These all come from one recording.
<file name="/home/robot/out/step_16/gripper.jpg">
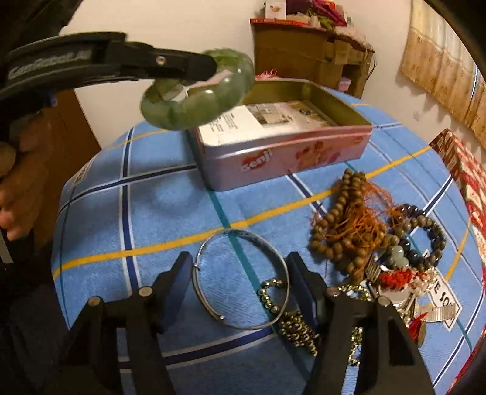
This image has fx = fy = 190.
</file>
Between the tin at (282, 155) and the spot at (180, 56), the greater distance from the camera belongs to the tin at (282, 155).
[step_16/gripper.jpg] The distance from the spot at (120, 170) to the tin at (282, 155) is 0.165 m.
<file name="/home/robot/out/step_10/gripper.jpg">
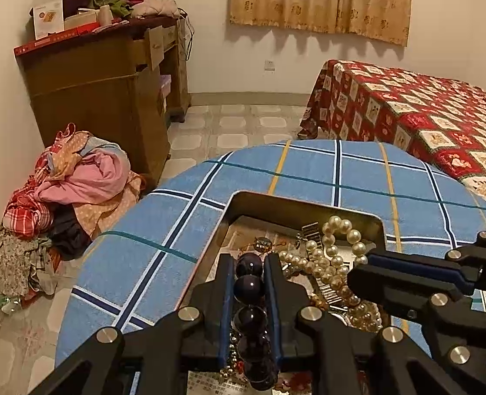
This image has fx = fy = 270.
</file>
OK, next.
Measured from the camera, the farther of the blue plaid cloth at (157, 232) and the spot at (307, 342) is the blue plaid cloth at (157, 232).
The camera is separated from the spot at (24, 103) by 0.860 m.
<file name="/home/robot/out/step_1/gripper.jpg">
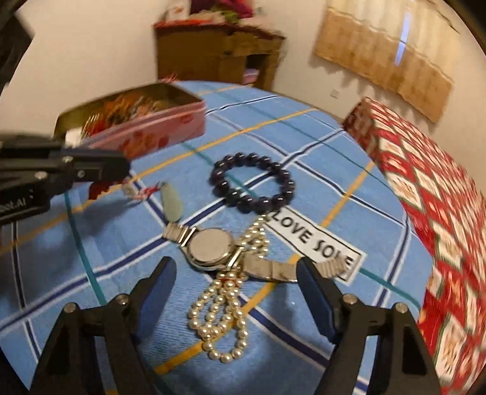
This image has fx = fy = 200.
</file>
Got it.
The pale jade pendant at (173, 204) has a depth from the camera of 0.164 m.
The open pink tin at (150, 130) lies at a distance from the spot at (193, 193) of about 0.092 m.
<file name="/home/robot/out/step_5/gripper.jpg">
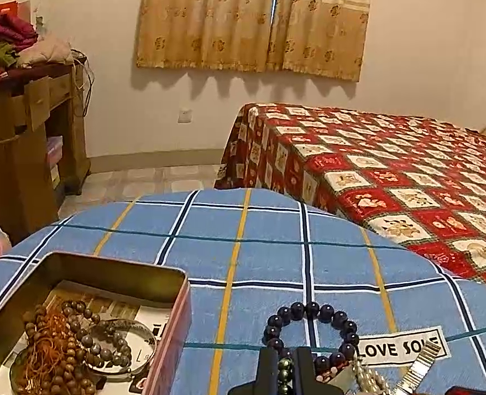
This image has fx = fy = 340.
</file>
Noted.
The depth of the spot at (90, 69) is 1.933 m.
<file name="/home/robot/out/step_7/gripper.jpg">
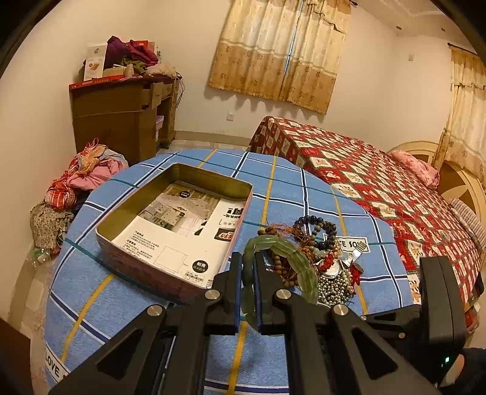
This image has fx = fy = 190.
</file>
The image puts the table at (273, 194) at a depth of 0.372 m.
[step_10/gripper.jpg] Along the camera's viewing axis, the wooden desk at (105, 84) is 0.910 m out.
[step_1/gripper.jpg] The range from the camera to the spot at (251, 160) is 0.215 m.
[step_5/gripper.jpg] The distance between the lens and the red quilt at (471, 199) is 0.630 m.
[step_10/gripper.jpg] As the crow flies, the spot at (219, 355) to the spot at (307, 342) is 0.026 m.
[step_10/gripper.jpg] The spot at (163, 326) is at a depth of 0.072 m.
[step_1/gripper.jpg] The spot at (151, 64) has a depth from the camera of 1.093 m.
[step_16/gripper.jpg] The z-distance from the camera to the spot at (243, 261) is 0.121 m.
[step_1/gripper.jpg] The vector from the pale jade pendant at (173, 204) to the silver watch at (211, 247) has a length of 0.059 m.
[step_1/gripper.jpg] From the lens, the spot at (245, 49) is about 1.027 m away.
